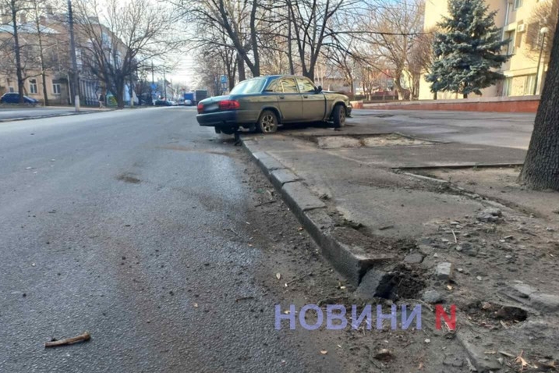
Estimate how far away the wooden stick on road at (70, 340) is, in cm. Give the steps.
Edges: (44, 346), (91, 336)
Actual size ≈ 24.9 cm
Size in pixels = √((91 - 44)² + (346 - 336)²) = 48 px
Focal length ≈ 450 px
Distance from the camera = focal length × actual size / size in pixels = 450 × 24.9 / 48 = 233.4 cm
